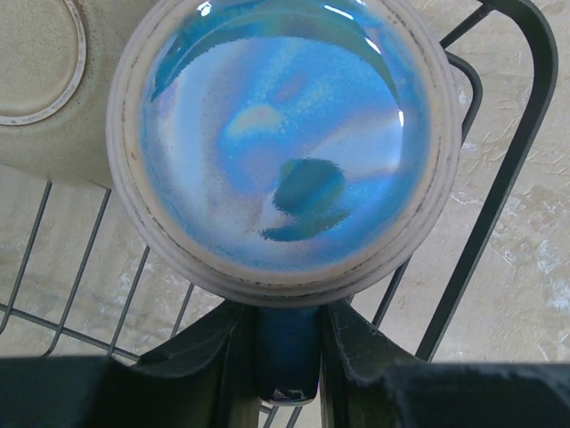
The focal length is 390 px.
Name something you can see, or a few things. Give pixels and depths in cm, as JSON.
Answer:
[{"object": "blue mug", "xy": [286, 144], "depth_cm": 8.9}, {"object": "cream cup", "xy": [5, 53], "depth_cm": 14.4}]

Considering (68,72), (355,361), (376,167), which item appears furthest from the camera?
(68,72)

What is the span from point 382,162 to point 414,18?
3.5 cm

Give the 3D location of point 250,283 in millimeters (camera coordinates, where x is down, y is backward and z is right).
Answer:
(17, -93, -8)

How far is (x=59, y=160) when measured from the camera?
6.15 inches

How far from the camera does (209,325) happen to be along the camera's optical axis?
0.092 m

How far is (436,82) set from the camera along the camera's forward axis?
88 mm

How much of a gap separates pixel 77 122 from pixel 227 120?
8.8cm

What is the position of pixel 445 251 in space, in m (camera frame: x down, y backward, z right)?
(0.023, -0.231, 0.100)

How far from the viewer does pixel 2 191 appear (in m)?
0.240

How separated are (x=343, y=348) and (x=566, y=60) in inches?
9.23

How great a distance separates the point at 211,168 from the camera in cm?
9.1

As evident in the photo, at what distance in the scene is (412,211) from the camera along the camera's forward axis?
0.089 m

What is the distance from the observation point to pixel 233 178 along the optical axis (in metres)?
0.091

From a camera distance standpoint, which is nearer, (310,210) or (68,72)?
(310,210)

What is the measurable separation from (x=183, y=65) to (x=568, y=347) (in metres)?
0.281

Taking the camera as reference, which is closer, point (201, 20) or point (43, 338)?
point (201, 20)

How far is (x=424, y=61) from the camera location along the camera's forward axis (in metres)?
0.089
